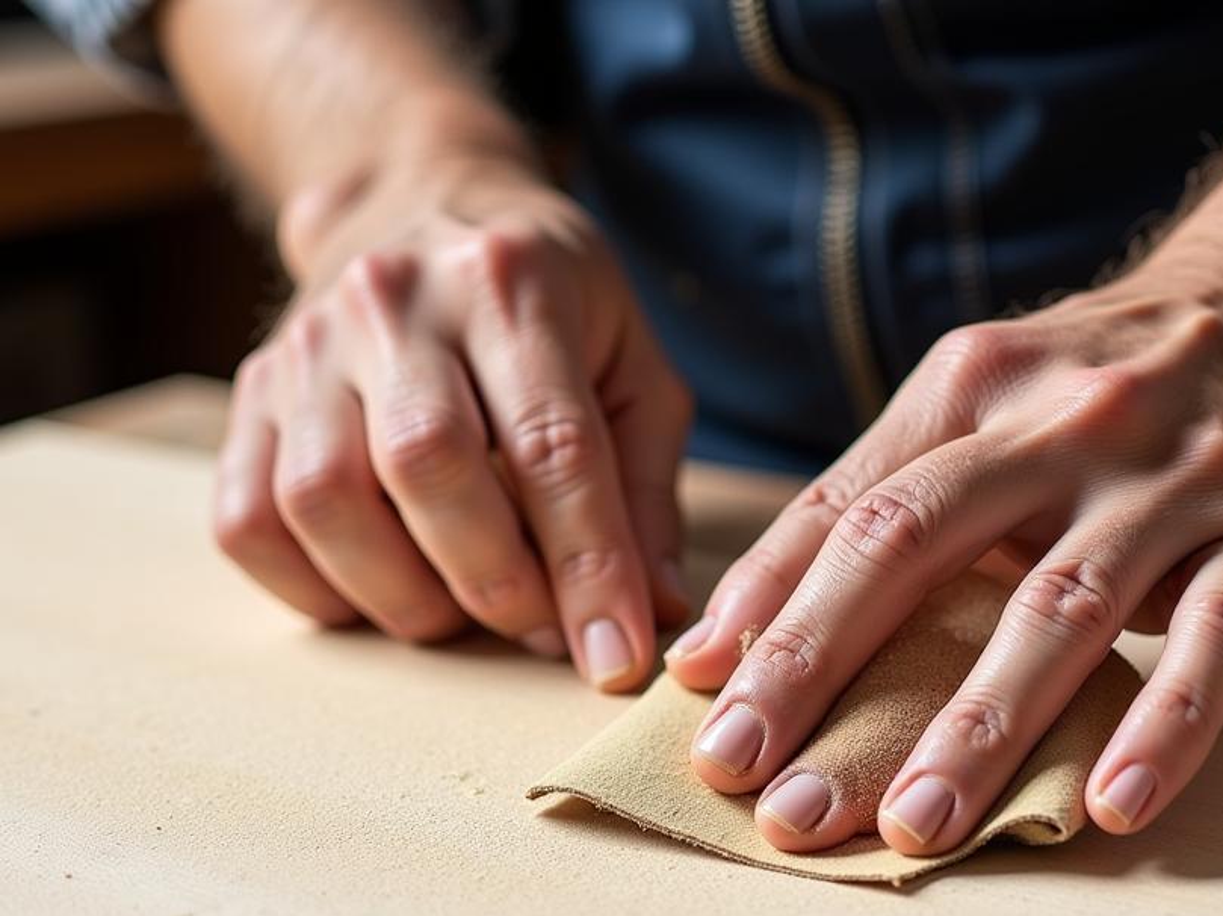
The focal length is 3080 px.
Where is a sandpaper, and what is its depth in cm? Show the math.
Location: (851, 751)
Endpoints: (526, 792), (1120, 714)
Size in the image = √((1120 - 526)² + (792 - 714)²) = 599 px
True size ≈ 11.5 cm
Depth = focal length · true size / size in the image = 3080 · 11.5 / 599 = 59.1 cm
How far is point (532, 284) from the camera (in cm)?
69.7
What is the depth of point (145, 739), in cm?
63.6
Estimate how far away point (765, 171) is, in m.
0.85
